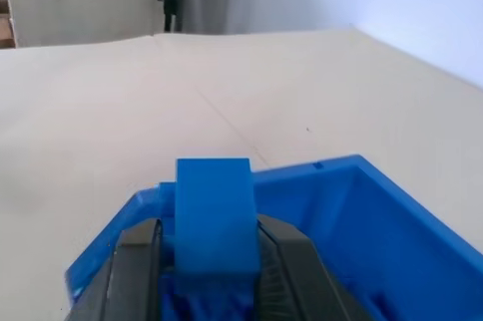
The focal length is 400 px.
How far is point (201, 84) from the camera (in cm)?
50.6
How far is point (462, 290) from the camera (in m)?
0.178
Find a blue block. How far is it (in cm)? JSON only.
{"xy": [215, 216], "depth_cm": 9.0}
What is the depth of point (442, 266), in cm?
18.7
